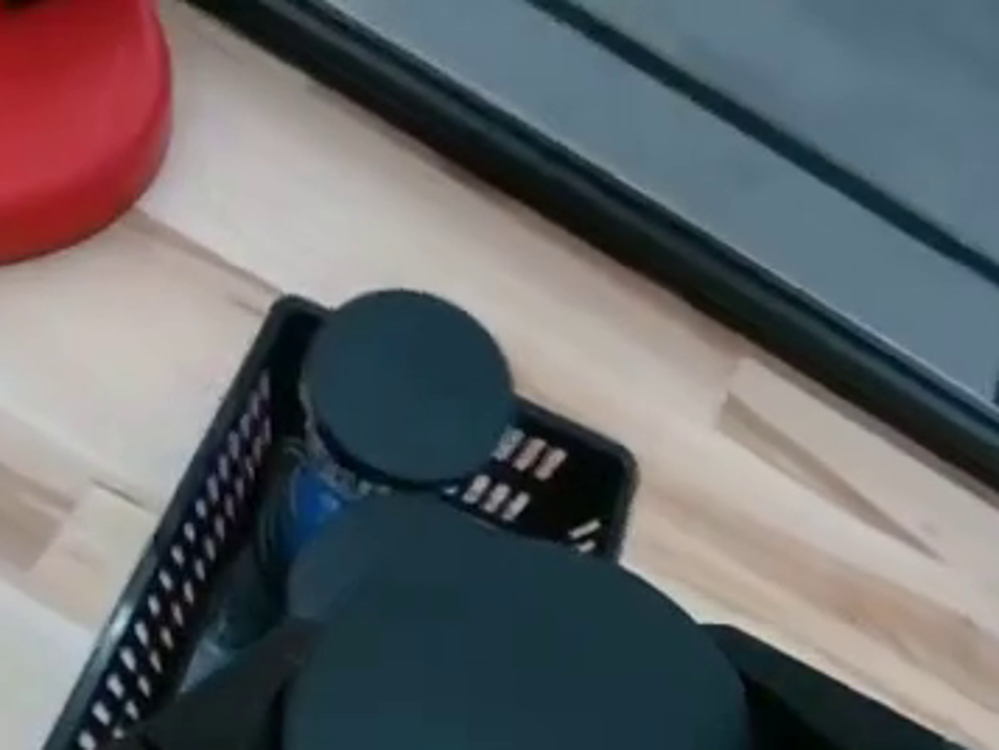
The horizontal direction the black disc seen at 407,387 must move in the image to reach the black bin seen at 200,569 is left.
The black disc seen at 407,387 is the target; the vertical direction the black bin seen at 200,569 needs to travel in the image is up.
